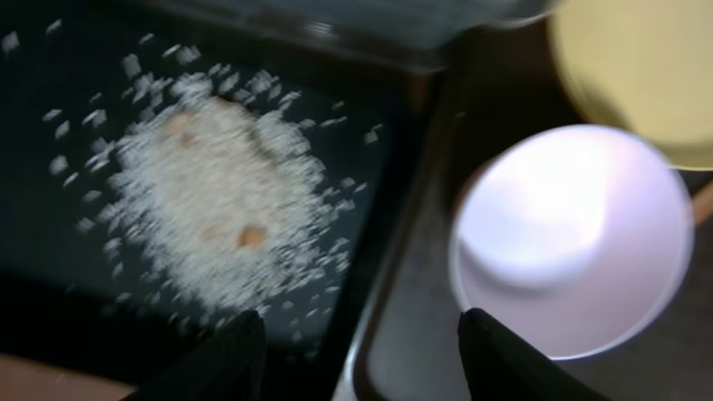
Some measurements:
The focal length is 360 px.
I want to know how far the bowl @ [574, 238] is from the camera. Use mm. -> around 223 mm
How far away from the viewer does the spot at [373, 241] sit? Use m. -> around 0.217 m
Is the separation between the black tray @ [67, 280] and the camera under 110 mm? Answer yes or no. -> no
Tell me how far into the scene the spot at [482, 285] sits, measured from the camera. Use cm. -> around 22.6 cm
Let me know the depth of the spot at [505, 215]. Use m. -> around 0.218 m
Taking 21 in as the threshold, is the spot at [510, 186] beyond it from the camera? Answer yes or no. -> no
